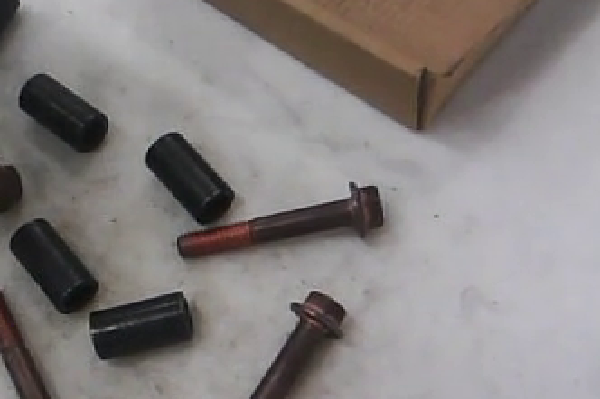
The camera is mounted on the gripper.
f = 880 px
> Quick check: width of the short black sleeve, in mm? A rough figure will do.
Around 17 mm.
> Distance of the short black sleeve from the lens, in mm? A rough figure will do.
Around 308 mm.
> Quick question, how long is the short black sleeve, in mm? A rough figure will do.
Around 37 mm.
